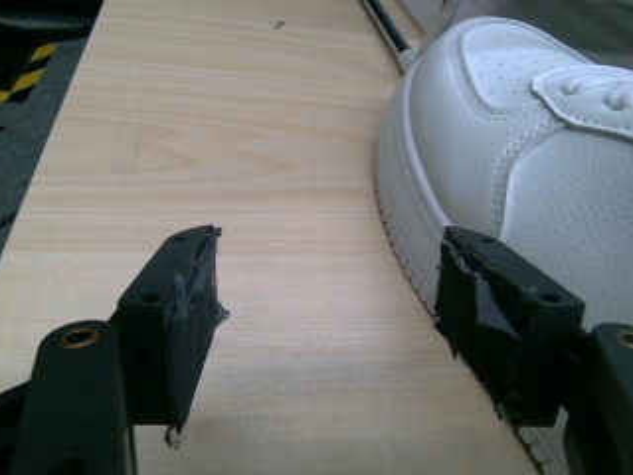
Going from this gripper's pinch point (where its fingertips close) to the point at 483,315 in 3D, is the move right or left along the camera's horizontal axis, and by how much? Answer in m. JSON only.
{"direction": "right", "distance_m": 0.028}

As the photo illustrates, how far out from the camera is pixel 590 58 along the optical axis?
0.337 m

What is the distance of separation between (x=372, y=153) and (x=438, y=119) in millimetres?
55

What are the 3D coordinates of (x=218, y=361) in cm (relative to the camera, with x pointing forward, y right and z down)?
(12.7, -3.0, 3.7)

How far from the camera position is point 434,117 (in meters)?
0.161

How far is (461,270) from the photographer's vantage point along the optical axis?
0.091 metres

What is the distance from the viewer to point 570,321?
2.84 inches

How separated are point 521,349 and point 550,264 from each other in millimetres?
53

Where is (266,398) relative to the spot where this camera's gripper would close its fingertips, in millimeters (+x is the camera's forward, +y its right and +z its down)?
(10, -18, 40)

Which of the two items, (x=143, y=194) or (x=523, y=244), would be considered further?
(x=143, y=194)

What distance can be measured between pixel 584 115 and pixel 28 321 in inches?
6.76

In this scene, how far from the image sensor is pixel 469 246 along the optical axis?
92 millimetres

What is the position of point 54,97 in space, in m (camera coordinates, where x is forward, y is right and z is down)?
(1.107, -0.708, -0.377)

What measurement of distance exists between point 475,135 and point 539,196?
0.106ft

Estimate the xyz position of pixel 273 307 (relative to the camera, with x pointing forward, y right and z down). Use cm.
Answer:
(14.4, -1.4, 2.4)

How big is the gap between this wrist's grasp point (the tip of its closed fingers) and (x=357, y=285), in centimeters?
4.6

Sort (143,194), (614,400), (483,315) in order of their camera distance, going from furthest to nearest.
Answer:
1. (143,194)
2. (483,315)
3. (614,400)

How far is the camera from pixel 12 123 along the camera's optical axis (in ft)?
3.329

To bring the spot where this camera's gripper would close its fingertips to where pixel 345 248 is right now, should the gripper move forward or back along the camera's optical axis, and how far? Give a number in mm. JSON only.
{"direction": "forward", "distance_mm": 54}

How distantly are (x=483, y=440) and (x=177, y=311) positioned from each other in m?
0.104

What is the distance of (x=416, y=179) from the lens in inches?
6.29

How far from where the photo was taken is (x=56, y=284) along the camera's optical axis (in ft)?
0.433

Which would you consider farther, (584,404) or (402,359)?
(402,359)

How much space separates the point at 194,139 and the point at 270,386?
0.386 feet

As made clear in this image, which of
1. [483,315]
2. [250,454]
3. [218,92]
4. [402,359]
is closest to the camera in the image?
[483,315]

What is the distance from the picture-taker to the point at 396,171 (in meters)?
0.172
